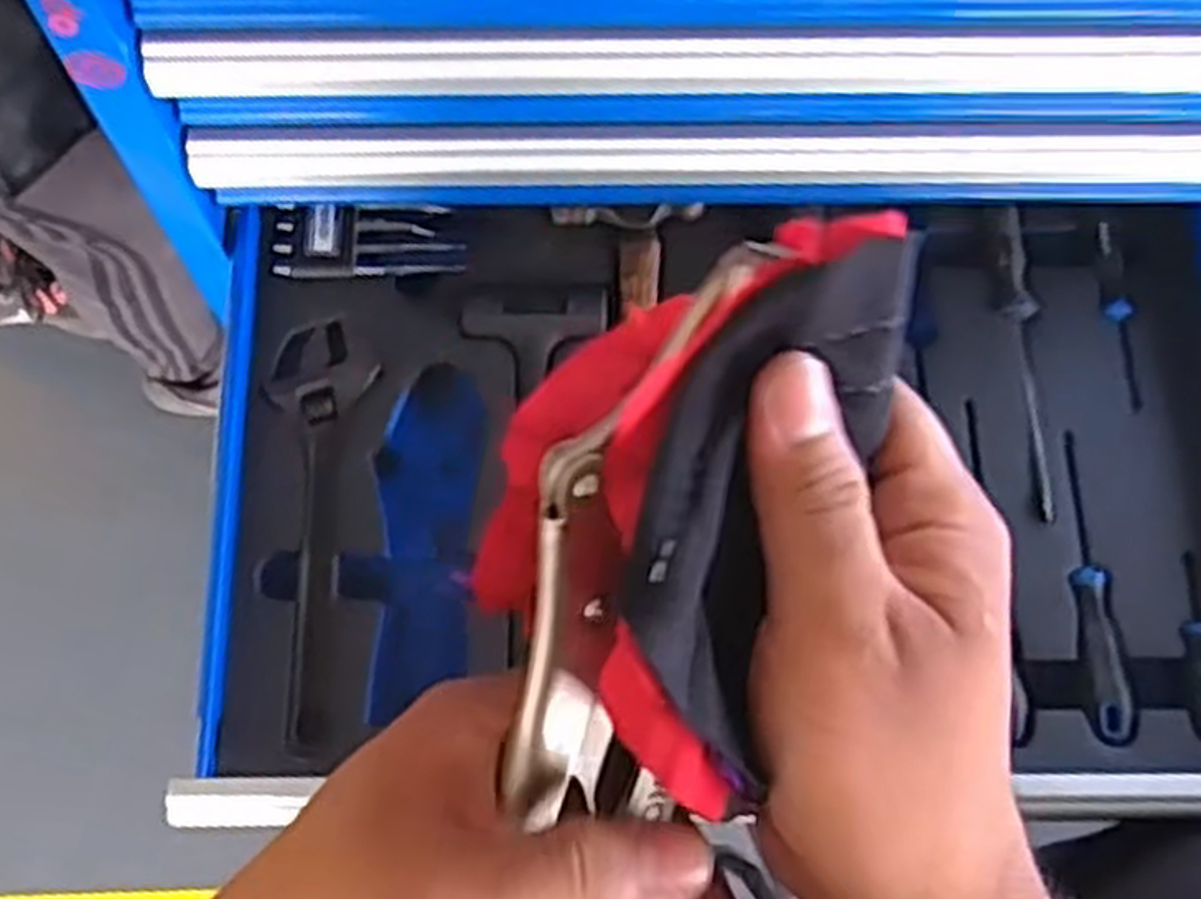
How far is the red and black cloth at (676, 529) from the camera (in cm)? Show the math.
Opposite edges: (799, 218), (592, 813)
Real size across the line of sight ~ 13.8 cm
Size in the image = sqrt((799 - 592)**2 + (813 - 218)**2) = 630 px
Focal length ~ 1220 px
Distance from the camera = focal length * real size / size in the image = 1220 * 13.8 / 630 = 26.7 cm
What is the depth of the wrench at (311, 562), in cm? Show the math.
Opposite edges: (346, 326), (282, 742)
Real size across the line of sight ~ 23.8 cm
Size in the image = sqrt((346 - 282)**2 + (742 - 326)**2) = 421 px
Distance from the camera = focal length * real size / size in the image = 1220 * 23.8 / 421 = 69.0 cm
